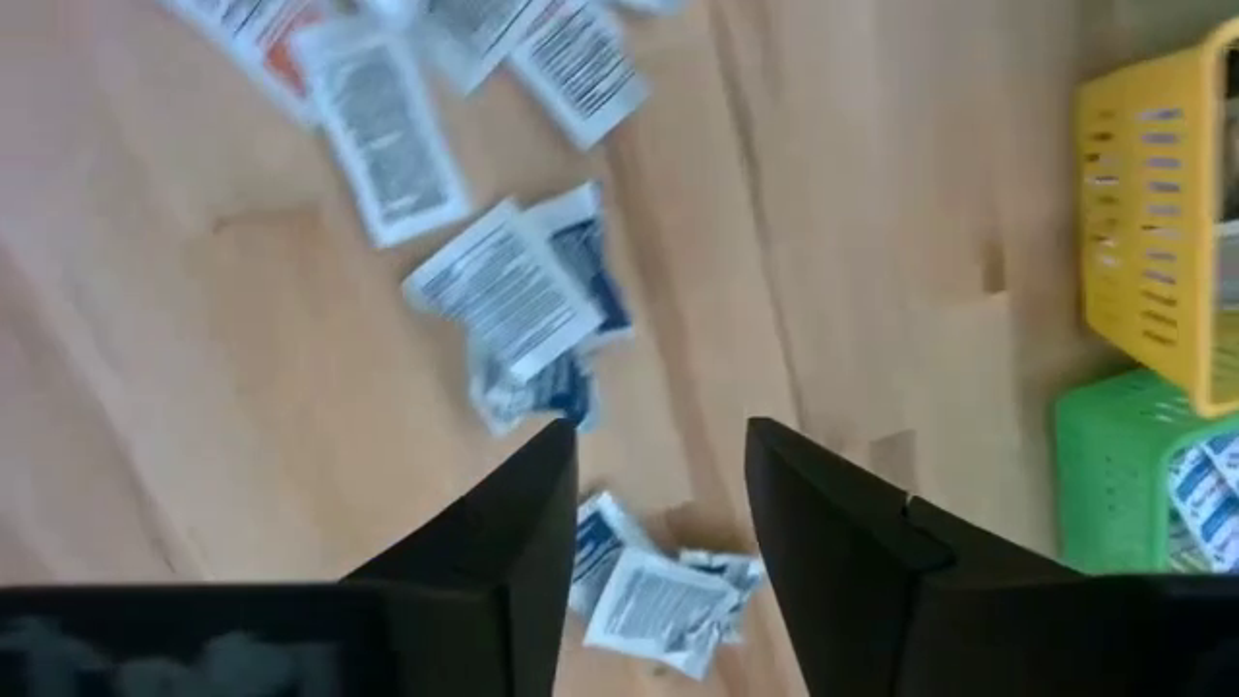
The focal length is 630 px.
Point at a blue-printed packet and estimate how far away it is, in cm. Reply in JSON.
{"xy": [566, 219], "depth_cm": 20.3}
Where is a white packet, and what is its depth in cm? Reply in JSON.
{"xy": [368, 90], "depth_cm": 18.4}
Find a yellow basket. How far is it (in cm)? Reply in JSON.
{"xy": [1150, 109], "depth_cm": 18.0}
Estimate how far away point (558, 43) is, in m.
0.187
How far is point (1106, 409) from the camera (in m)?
0.227
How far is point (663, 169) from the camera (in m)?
0.203
